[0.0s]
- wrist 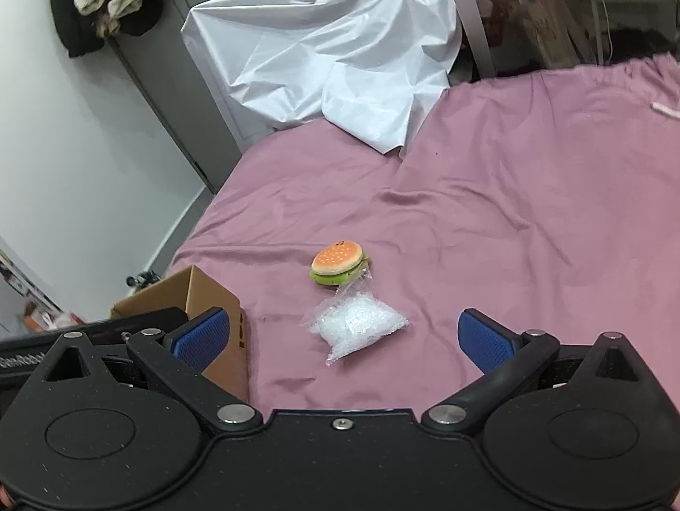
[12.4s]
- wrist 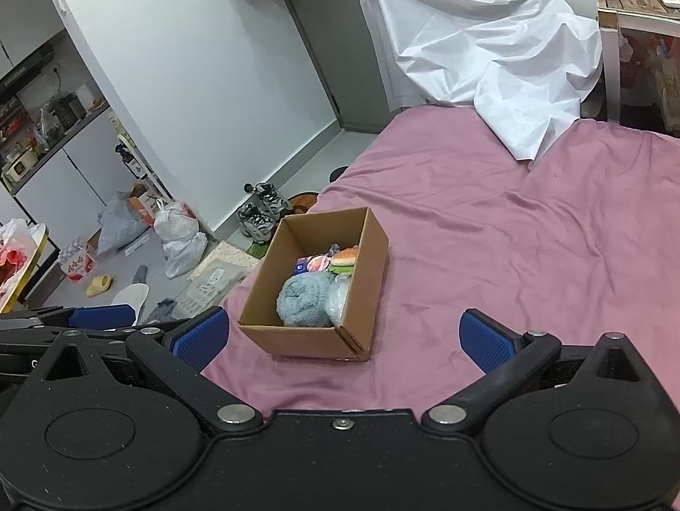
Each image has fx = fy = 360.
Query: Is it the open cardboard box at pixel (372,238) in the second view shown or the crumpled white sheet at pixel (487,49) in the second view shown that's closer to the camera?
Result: open cardboard box
